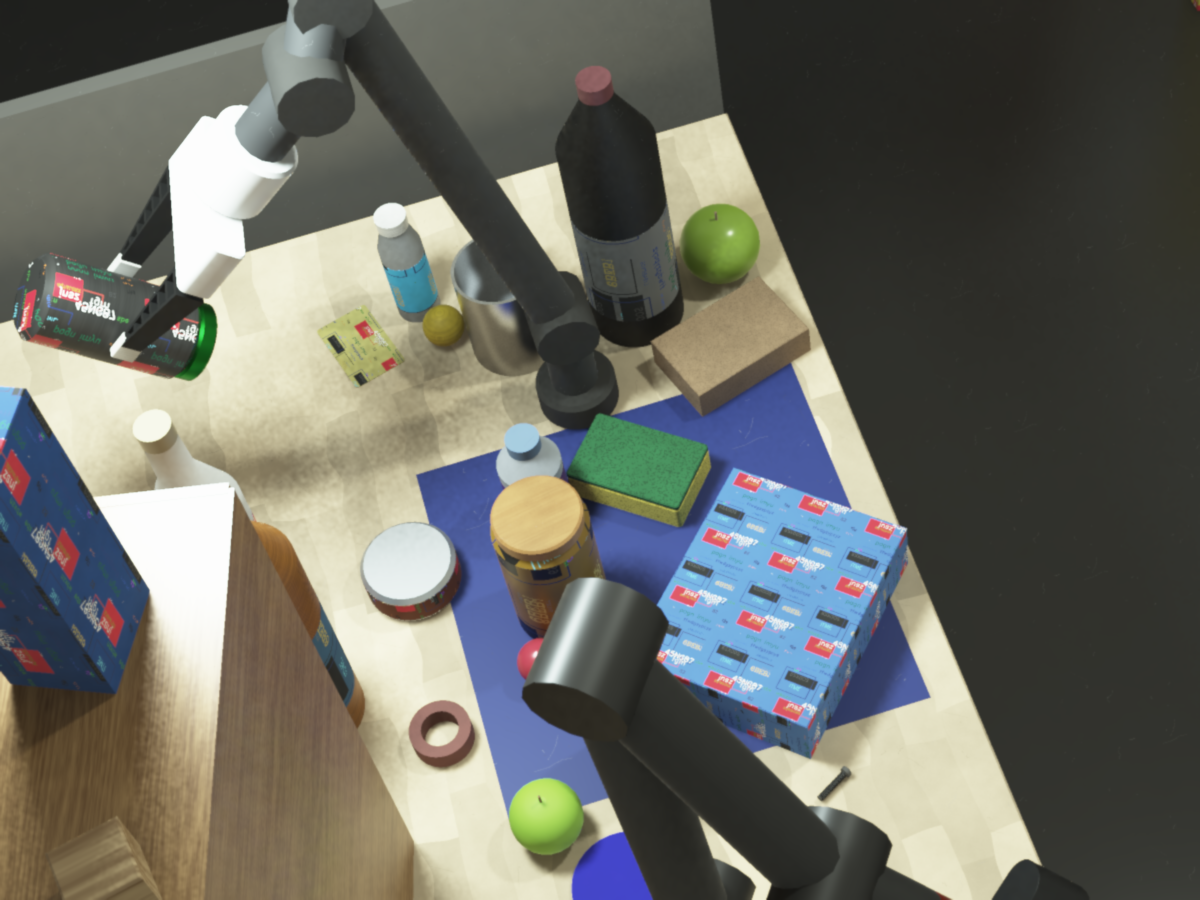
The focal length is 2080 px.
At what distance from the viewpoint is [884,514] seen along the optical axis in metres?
1.807

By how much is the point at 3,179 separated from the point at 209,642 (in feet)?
3.140

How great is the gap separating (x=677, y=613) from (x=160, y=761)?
632 mm

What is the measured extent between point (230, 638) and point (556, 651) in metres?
0.208

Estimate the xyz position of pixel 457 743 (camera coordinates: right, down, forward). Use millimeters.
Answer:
(-118, 243, 1716)

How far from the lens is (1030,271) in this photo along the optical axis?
3.005 meters

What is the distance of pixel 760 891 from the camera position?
1628 mm

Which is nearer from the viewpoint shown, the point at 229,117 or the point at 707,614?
the point at 229,117

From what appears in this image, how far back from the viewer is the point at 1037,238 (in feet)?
9.966

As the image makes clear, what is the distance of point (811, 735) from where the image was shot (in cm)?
166.0

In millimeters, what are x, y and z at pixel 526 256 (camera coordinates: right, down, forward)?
(-61, -160, 1718)

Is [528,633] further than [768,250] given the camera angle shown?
No

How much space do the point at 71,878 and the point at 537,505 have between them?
65.9 cm

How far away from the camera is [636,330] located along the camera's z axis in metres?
1.926

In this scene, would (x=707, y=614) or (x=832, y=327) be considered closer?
(x=707, y=614)

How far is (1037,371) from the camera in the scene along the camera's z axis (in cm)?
290.5

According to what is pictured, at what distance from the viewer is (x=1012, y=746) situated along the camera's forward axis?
2.592 metres
